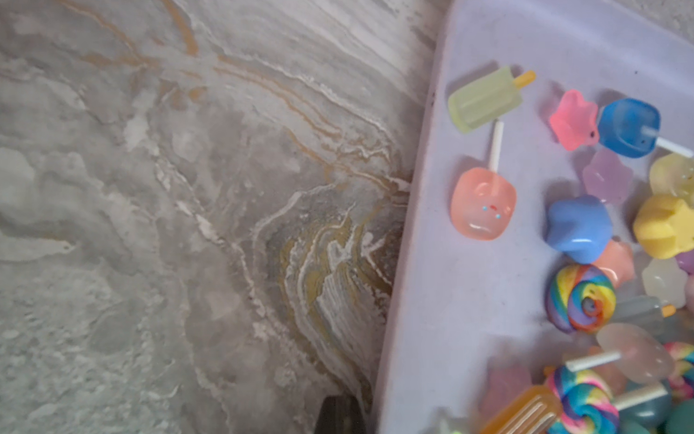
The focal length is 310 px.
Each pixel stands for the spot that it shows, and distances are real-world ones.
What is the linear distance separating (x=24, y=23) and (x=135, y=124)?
35 mm

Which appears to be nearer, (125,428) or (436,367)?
(125,428)

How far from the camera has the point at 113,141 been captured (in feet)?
0.284

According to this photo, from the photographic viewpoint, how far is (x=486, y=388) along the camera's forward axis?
0.110m

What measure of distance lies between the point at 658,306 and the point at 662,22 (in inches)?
4.81

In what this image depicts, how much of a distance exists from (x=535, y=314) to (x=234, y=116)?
0.125 metres

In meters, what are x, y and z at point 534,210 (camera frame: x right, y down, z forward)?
(0.072, -0.002, 0.122)

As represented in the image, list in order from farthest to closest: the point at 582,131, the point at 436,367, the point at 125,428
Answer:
the point at 582,131, the point at 436,367, the point at 125,428

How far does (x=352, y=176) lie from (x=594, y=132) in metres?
0.102

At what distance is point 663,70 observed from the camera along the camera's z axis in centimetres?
14.5

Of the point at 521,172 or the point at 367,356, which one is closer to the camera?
the point at 367,356

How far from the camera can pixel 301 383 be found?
9.5 cm

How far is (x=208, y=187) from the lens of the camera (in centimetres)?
9.2

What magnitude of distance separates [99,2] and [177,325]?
87mm

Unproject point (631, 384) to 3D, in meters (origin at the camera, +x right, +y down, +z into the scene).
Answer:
(0.102, 0.056, 0.111)

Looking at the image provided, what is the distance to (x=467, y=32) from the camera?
12.0 cm

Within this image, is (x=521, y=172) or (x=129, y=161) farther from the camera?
(x=521, y=172)

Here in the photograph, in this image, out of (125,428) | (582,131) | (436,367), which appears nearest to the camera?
(125,428)

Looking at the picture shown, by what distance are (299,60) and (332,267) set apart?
6.3 cm

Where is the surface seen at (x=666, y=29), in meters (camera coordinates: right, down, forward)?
(0.135, -0.074, 0.138)

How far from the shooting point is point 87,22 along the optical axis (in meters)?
0.087

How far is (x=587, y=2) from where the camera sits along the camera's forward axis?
0.129 metres

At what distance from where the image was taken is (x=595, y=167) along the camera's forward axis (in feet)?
0.422
